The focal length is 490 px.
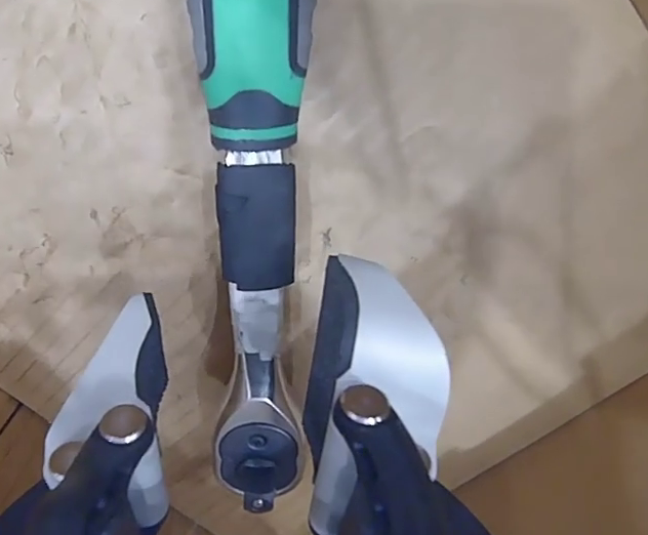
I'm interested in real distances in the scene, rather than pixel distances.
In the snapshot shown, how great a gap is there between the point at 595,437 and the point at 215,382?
0.432 feet

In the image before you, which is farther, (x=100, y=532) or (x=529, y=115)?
(x=529, y=115)

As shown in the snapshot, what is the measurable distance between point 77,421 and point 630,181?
0.510 feet

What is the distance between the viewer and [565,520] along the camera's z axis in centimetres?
16.6

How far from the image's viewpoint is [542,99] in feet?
0.453

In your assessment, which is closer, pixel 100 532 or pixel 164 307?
pixel 100 532

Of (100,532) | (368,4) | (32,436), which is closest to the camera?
(100,532)

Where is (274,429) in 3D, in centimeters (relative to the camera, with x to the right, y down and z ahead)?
(-1.5, 5.2, 15.4)

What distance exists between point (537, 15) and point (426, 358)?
94 millimetres

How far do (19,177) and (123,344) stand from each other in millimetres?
70

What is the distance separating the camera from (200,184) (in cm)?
14.0

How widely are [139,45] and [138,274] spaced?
0.066 metres

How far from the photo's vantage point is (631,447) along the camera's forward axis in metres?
0.168

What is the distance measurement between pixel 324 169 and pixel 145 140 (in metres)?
0.050

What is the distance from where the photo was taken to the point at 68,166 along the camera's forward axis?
134mm

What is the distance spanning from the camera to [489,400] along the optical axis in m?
0.183

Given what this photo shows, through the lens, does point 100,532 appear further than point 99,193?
No

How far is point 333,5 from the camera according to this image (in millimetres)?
123

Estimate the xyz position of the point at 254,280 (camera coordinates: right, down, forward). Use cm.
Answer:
(-1.9, 0.6, 13.6)

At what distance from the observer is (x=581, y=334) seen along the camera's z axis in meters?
0.173

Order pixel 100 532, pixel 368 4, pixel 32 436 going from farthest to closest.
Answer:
pixel 32 436 → pixel 368 4 → pixel 100 532

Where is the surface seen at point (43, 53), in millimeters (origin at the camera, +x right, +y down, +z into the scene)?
(-72, -54, 121)

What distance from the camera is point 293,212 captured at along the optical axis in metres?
0.133
